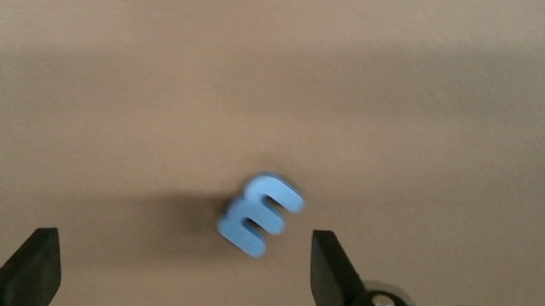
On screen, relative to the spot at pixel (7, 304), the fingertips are higher.
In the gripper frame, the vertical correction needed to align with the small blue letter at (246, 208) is 0.6 cm up.
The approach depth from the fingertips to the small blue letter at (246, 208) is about 3.2 cm.
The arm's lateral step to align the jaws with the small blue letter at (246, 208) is 2.6 cm right.
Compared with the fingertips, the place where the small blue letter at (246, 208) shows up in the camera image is higher.
